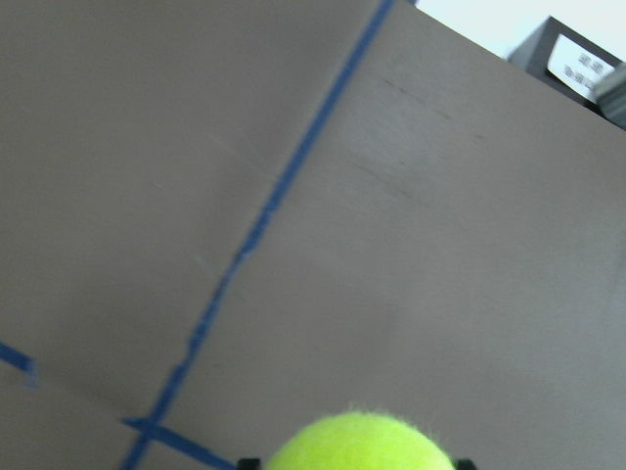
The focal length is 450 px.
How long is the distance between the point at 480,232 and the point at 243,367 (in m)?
0.207

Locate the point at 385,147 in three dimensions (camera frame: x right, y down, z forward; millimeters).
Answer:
(56, -67, 353)

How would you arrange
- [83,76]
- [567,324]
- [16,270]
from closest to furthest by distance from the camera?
[16,270] → [83,76] → [567,324]

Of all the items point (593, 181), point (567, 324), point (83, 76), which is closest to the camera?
point (83, 76)

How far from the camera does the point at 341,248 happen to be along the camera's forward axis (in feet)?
1.100

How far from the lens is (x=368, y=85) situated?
14.15 inches

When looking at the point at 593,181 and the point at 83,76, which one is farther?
the point at 593,181

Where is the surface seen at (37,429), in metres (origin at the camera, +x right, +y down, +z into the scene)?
(-0.176, 0.125, 0.287)

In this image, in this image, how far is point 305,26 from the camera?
359 mm

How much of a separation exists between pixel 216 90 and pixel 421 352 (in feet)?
0.811

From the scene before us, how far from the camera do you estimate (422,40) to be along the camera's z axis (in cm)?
37.3

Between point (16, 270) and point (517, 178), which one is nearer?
point (16, 270)

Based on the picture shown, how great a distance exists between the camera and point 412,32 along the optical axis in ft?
1.223

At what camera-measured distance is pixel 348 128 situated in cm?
35.1

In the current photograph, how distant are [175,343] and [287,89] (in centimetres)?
20.3

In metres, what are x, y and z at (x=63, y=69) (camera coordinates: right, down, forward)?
(-0.181, -0.118, 0.325)

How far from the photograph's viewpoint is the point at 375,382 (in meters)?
0.324

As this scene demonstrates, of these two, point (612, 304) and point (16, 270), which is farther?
point (612, 304)

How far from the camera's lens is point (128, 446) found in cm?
29.3

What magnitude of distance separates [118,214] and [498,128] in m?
0.301

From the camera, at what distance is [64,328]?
29.9cm

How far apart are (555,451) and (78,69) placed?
44.9cm

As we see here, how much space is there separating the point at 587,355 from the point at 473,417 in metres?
0.106
